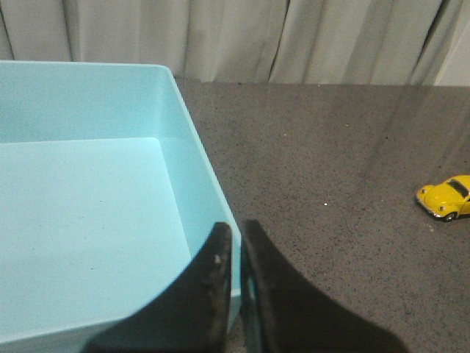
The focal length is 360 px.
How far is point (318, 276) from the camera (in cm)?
35.0
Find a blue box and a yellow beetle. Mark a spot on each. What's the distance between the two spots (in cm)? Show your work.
Blue box: at (111, 196), depth ≈ 38.7 cm
Yellow beetle: at (446, 200), depth ≈ 44.4 cm
Difference across the image ≈ 38.8 cm
Depth difference = 44.4 - 38.7 = 5.7 cm
Straight-line distance = sqrt(difference across the image^2 + depth difference^2) = sqrt(38.8^2 + 5.7^2) = 39.2 cm
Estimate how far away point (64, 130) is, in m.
0.44
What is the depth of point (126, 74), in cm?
42.0
